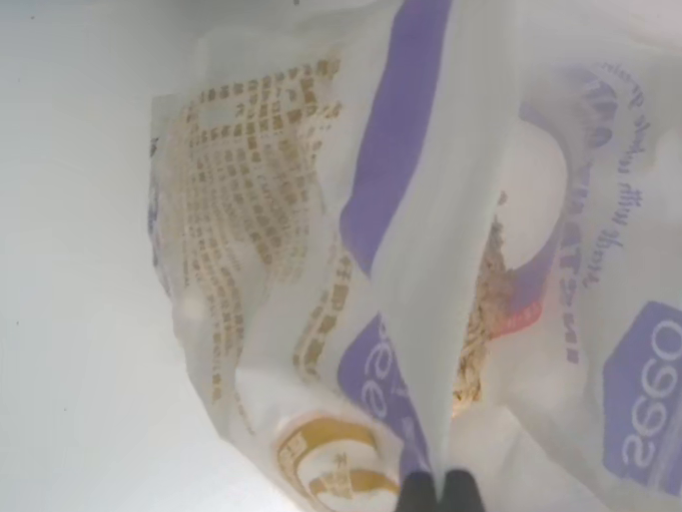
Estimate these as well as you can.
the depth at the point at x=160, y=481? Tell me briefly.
The estimated depth of the point at x=160, y=481 from the camera is 35.1 centimeters.
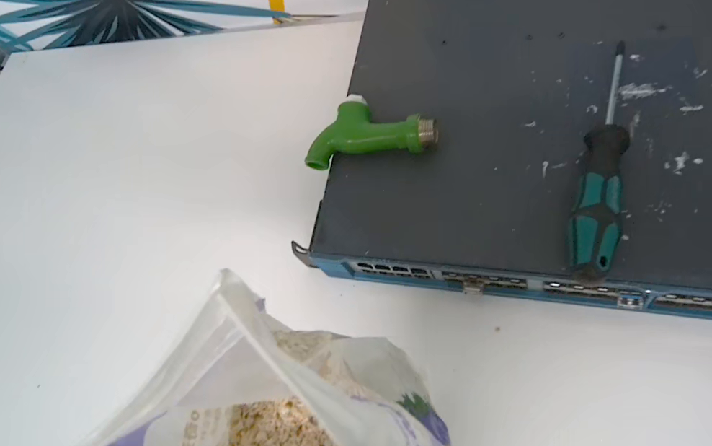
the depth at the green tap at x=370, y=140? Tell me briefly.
The estimated depth of the green tap at x=370, y=140 from the camera is 37.4 centimeters.
